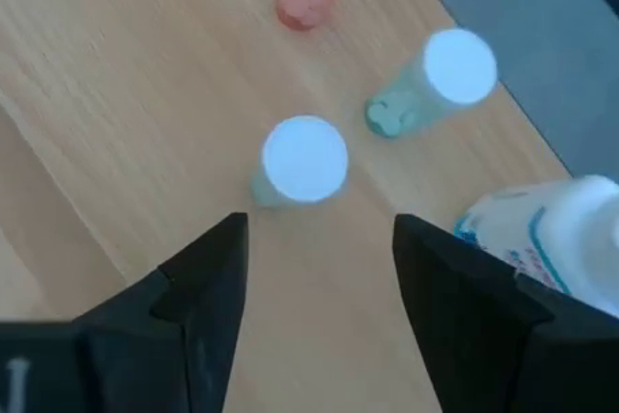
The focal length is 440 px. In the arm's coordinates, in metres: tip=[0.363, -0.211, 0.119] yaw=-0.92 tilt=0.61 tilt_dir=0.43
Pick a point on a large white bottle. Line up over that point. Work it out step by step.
Large white bottle: pixel (588, 243)
Spot straight below the gripper: (275, 252)
Gap right in the image ≈ 0.088 m
Gap up in the image ≈ 0.001 m
Image right, in the arm's axes = (cos(yaw), sin(yaw)) = (cos(-0.92), sin(-0.92)) = (0.606, -0.796)
Image up, in the arm's axes = (-sin(yaw), cos(yaw)) = (0.796, 0.606)
Move = gap right * image right + gap up * image up = 0.088 * (0.606, -0.796) + 0.001 * (0.796, 0.606) = (0.054, -0.069) m
Goal = tip + move = (0.363, -0.211) + (0.054, -0.069) = (0.417, -0.280) m
Distance to move = sqrt(0.054^2 + (-0.069)^2) = 0.088 m
Lined up to begin with (within 0.02 m)? 0.088 >= 0.02, so no
